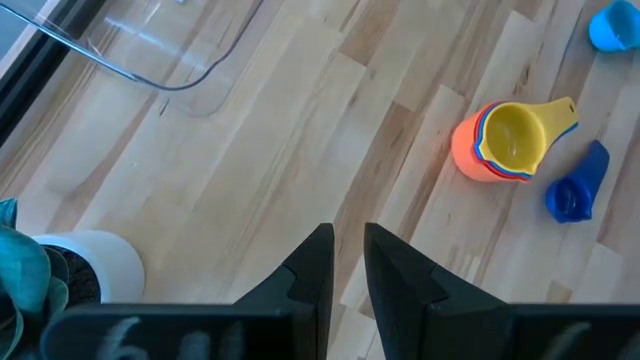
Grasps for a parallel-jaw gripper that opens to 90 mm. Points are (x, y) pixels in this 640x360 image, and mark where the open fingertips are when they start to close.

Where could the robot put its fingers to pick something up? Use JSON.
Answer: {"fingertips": [[552, 156], [604, 191]]}

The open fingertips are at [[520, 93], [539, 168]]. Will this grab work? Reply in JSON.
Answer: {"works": true}

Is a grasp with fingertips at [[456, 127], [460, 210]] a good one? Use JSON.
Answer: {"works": false, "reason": "slips"}

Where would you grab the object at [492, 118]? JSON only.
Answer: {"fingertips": [[480, 106], [491, 187]]}

